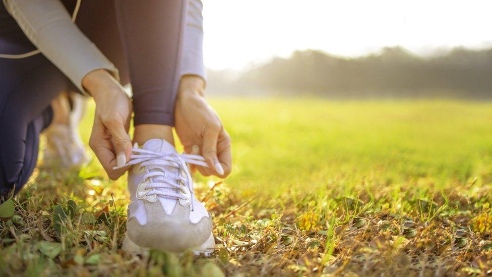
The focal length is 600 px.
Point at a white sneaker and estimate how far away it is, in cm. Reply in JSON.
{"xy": [165, 202], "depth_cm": 65.8}
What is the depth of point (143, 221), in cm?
63.2
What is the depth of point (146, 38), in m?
0.763
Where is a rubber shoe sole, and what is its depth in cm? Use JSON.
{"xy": [144, 251], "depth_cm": 61.8}
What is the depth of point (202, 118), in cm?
76.0
